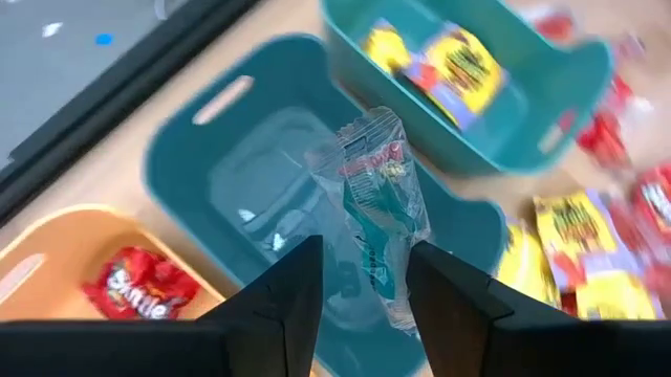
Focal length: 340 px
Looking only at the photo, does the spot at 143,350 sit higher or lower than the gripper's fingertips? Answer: lower
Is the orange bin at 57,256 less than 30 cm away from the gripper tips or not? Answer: yes
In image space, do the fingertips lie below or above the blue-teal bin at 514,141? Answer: below
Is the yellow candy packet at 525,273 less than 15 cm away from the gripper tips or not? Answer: no
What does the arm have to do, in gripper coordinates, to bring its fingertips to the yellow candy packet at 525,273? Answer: right by 14.1 cm; down by 10.0 cm; forward by 13.8 cm
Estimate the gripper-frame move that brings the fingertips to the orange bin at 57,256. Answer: left by 17.6 cm; down by 4.8 cm; forward by 7.6 cm
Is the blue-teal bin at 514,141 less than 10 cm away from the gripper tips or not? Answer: no
